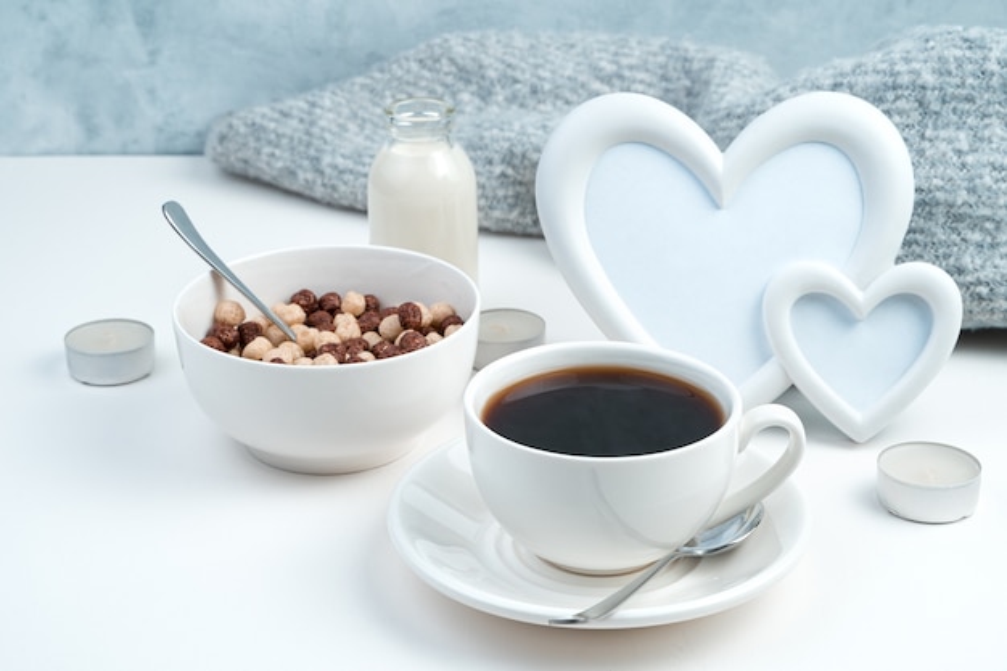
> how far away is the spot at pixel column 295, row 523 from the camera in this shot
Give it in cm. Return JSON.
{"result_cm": 82.9}
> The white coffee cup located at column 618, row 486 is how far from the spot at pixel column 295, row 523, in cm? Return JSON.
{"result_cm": 15.7}
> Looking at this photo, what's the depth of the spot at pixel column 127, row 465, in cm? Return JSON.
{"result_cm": 87.5}
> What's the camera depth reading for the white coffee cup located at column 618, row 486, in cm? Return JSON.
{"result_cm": 72.6}
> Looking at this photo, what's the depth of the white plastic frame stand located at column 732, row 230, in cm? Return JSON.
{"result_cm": 90.9}
